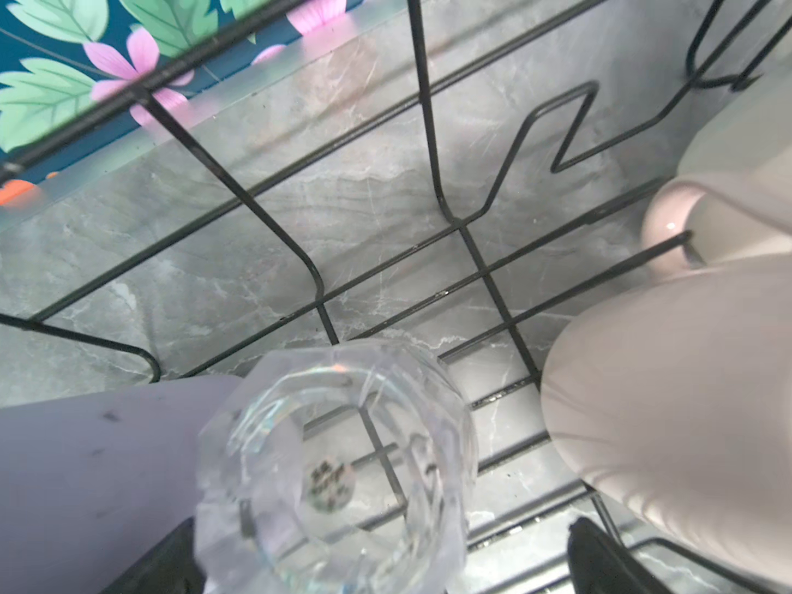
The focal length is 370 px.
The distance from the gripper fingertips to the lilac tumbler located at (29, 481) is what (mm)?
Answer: My estimate: 82mm.
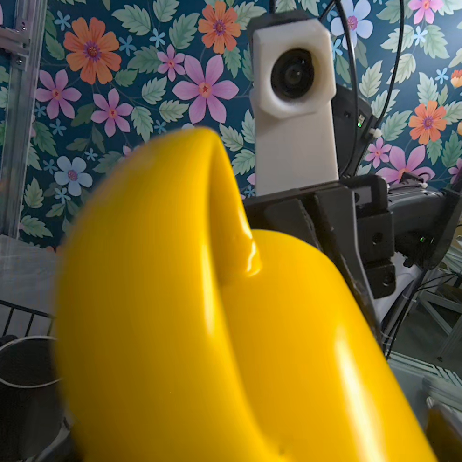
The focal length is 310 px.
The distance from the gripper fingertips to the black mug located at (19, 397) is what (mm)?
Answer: My estimate: 360mm.
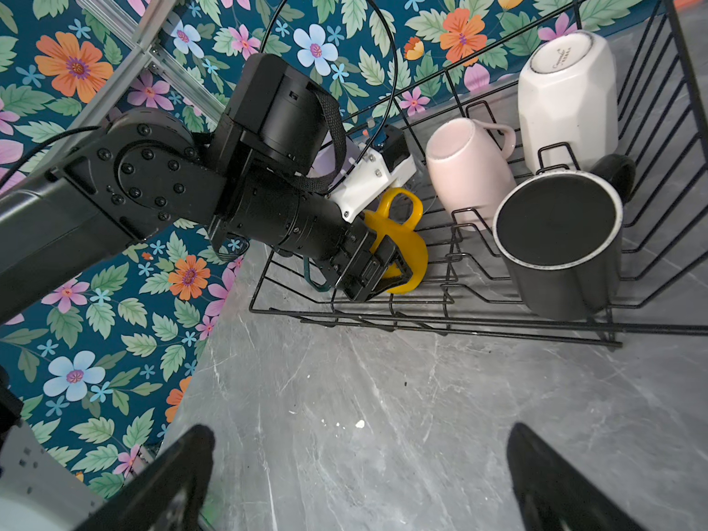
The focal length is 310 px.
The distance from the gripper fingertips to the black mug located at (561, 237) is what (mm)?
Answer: My estimate: 199mm.
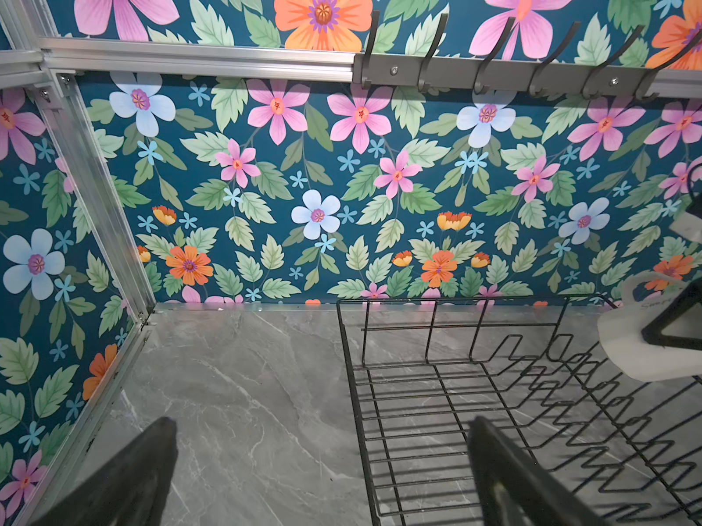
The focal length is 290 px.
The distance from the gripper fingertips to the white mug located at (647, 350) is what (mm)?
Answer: My estimate: 420mm.
